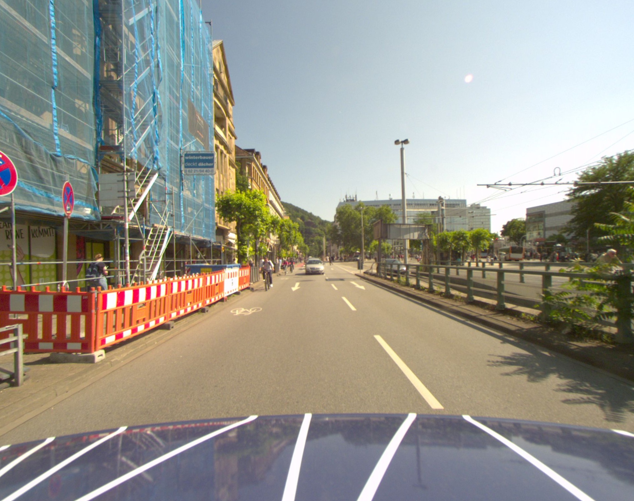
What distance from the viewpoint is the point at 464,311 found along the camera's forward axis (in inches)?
331

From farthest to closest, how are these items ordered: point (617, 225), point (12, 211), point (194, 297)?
point (194, 297) → point (12, 211) → point (617, 225)

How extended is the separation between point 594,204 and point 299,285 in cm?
4961

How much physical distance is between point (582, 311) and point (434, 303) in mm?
4580

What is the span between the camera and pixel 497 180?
57.4ft

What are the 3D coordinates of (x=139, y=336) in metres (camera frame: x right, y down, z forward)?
(-3.41, 1.64, 5.72)

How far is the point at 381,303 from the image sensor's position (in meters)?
10.2

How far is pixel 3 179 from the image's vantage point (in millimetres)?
3937

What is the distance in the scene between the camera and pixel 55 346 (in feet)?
16.1

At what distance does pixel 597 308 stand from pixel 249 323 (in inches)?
282

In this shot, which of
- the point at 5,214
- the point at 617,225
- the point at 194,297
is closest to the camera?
the point at 617,225

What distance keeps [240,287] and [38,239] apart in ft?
22.9

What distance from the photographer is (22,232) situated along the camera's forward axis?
8605 millimetres

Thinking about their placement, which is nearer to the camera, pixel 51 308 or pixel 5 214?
pixel 51 308

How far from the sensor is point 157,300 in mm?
6196

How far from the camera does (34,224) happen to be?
7689mm

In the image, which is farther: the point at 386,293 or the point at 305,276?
the point at 305,276

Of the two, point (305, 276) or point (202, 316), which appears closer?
point (202, 316)

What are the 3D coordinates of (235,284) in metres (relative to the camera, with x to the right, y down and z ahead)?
(-3.42, 1.43, 12.68)

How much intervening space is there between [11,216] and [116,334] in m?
3.07

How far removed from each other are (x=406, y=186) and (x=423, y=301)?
21.3 meters

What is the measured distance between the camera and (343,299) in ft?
37.0

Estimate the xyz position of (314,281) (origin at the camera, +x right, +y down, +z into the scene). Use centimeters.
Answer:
(-25, 201, 1944)
